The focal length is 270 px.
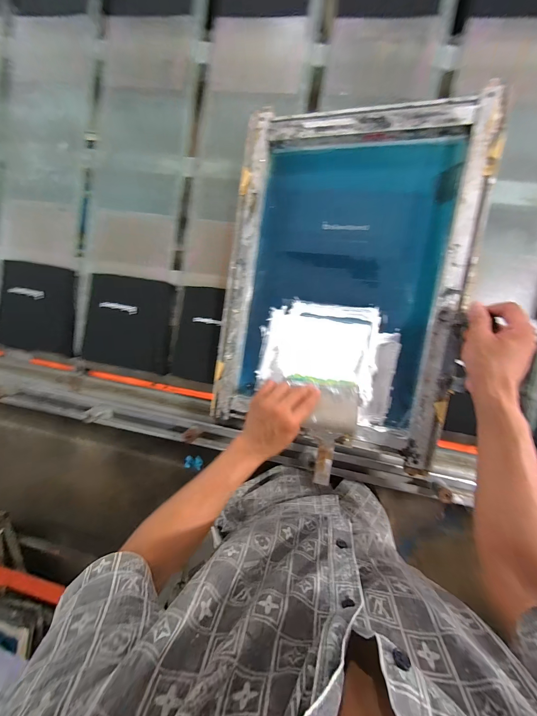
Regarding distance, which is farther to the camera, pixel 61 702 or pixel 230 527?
pixel 230 527

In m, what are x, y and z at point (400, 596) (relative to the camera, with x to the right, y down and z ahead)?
(0.125, 0.225, 0.248)

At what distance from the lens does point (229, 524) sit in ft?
1.435

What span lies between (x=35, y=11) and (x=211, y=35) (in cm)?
40.2

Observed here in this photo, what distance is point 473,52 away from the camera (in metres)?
0.439

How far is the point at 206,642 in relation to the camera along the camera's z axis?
0.200 metres

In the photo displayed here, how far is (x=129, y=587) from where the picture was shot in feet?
0.776

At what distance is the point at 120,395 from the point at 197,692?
0.519 metres

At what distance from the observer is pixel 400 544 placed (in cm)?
115.8

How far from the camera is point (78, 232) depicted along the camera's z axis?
1.877 feet

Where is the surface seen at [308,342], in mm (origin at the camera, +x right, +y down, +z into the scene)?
(74, -27, 488)

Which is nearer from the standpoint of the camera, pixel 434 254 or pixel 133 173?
pixel 434 254

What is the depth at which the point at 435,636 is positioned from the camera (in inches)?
8.59

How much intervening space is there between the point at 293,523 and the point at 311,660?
0.556 ft

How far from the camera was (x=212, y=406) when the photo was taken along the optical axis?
0.527 meters

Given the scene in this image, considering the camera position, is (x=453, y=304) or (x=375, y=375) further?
(x=375, y=375)

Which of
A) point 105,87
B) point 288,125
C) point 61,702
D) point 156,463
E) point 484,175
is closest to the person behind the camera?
point 61,702

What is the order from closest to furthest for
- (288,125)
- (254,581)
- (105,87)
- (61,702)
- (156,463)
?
(61,702)
(254,581)
(288,125)
(105,87)
(156,463)

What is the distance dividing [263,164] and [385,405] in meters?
0.476

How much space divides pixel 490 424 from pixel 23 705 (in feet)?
1.504

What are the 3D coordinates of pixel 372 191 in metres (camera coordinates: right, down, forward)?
(0.171, -0.272, 0.435)

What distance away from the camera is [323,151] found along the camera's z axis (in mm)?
448

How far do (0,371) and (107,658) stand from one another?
66.5 centimetres
